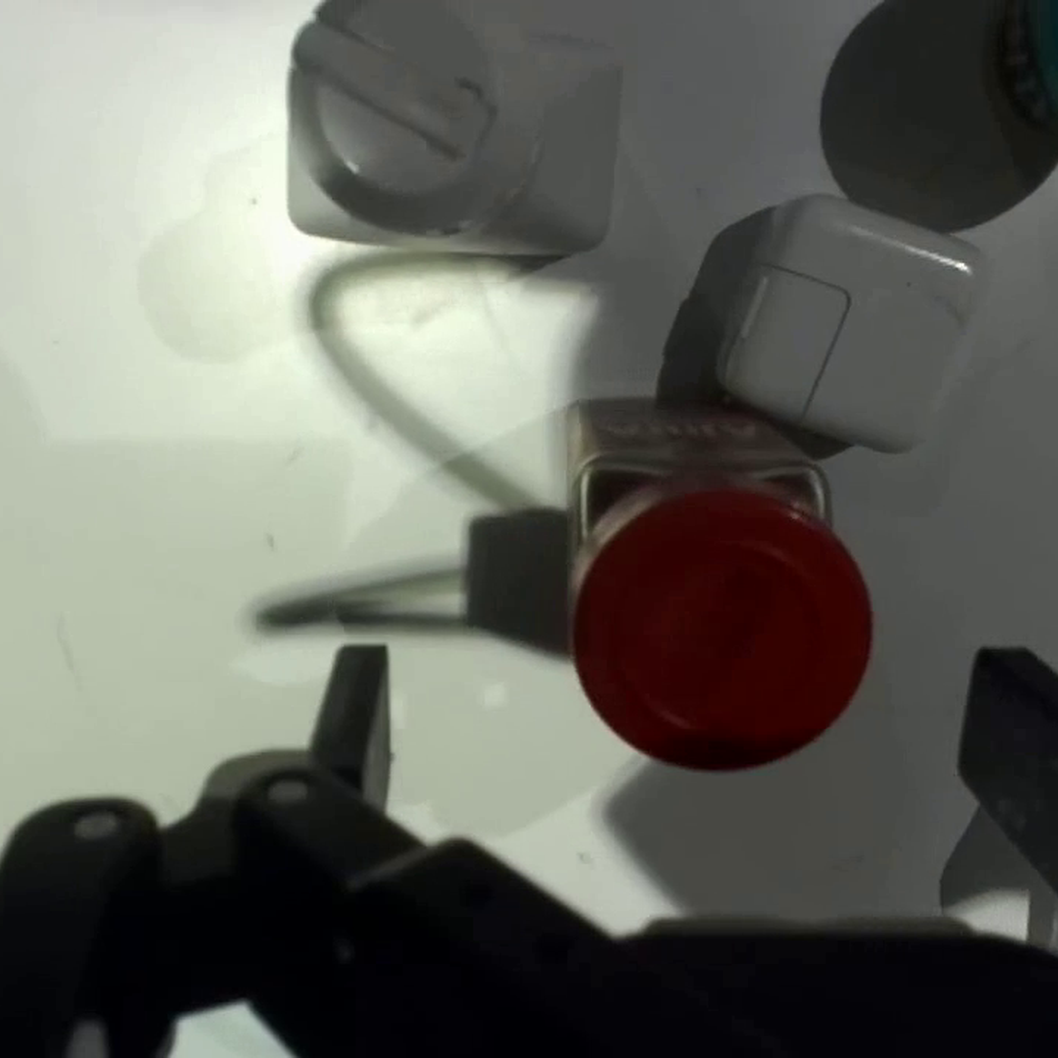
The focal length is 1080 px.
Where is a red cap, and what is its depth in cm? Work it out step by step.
Location: (725, 604)
Opposite edges: (573, 628), (870, 628)
Span in pixels = 870 - 573 = 297 px
Physical span: about 4.3 cm
Distance from the camera = focal length * physical span / span in pixels = 1080 * 4.3 / 297 = 15.6 cm
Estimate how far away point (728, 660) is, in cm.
15.8
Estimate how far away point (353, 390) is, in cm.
26.0
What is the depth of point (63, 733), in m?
0.289
